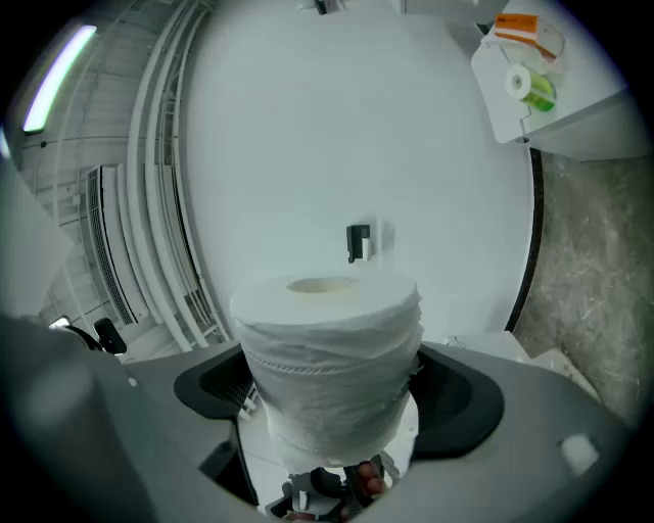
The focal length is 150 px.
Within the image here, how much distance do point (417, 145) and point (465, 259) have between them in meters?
0.574

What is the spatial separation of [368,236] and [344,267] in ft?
0.732

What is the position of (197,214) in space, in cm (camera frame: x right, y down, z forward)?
(-111.3, -41.2, 105.8)

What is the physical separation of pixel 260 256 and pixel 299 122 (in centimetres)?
82.6

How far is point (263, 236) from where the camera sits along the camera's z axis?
91.4 centimetres

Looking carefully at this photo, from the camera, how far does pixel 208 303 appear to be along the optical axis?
4.408ft

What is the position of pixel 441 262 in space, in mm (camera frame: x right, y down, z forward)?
(553, 0, 651)

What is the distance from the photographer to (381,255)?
0.740 m

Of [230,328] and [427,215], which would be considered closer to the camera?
[427,215]

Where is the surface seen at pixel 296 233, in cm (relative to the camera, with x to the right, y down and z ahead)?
(-17.3, -15.9, 83.6)

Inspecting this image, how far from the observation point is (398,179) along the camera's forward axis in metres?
0.594

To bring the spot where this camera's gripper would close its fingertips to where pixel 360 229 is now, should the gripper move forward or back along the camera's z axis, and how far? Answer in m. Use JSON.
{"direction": "forward", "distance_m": 0.571}

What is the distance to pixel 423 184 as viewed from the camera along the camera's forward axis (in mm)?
567

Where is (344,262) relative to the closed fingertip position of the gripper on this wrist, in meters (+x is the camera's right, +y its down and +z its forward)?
(0.096, -0.053, 0.705)

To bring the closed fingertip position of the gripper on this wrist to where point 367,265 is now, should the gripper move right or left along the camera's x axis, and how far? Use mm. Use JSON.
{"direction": "right", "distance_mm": 209}

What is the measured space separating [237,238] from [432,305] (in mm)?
1306

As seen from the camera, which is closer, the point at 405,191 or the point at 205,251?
the point at 405,191

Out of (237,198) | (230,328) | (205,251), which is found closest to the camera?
(237,198)

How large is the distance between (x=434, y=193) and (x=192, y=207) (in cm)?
173.6

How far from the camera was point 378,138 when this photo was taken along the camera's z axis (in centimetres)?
54.8

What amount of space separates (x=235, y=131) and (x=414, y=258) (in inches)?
50.73

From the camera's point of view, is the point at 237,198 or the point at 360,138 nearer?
the point at 360,138

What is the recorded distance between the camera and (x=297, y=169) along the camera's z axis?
0.704 metres

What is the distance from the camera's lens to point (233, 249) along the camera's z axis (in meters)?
1.048

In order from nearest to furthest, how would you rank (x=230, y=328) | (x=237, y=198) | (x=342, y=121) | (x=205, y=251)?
(x=342, y=121) → (x=237, y=198) → (x=205, y=251) → (x=230, y=328)

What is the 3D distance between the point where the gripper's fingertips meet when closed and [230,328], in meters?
1.961

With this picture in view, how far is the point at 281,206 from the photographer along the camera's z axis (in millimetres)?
807
